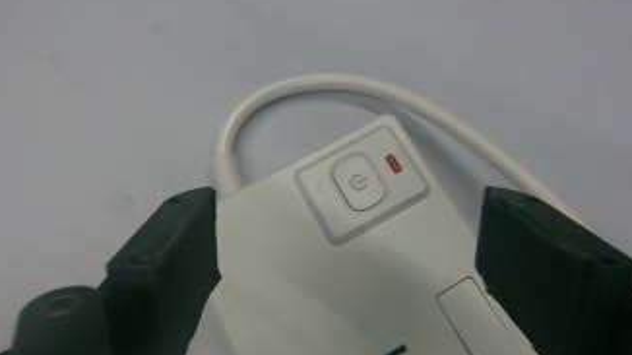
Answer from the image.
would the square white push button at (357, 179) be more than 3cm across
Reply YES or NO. NO
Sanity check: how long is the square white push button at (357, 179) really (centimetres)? Approximately 1.8cm
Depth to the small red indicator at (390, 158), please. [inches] Approximately 5.6in
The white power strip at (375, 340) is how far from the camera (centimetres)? Approximately 12.7cm
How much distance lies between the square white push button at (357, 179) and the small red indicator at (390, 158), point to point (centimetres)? Approximately 1.4cm
